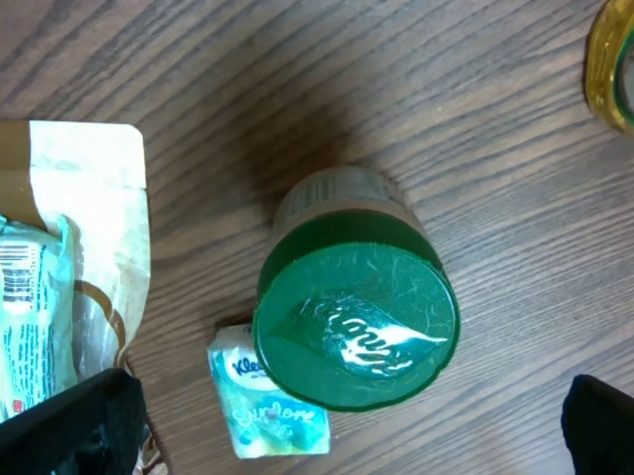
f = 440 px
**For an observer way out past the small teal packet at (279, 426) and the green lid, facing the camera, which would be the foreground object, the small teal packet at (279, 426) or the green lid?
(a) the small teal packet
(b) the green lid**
a

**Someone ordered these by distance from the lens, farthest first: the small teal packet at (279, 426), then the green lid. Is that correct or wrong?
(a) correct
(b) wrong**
a

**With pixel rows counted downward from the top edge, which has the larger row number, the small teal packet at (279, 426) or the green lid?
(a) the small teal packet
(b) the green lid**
a

